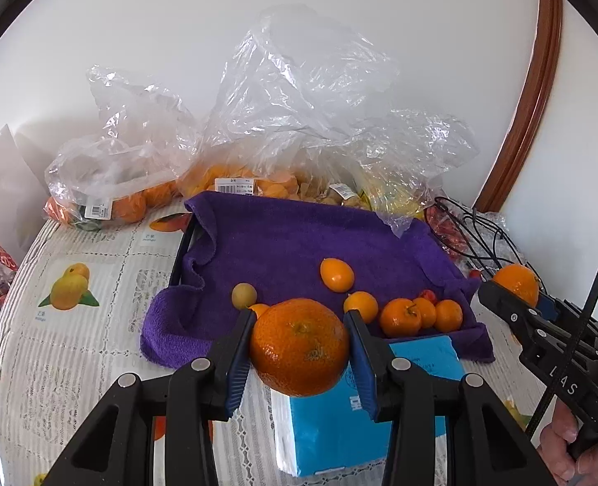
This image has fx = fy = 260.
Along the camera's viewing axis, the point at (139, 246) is 26.0 centimetres out.
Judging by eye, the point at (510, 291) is 12.2 centimetres from the camera.
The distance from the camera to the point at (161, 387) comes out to 6.6 centimetres.
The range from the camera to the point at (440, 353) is 17.1 centimetres.
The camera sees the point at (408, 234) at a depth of 36.7 centimetres.
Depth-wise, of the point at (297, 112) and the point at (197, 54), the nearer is the point at (297, 112).
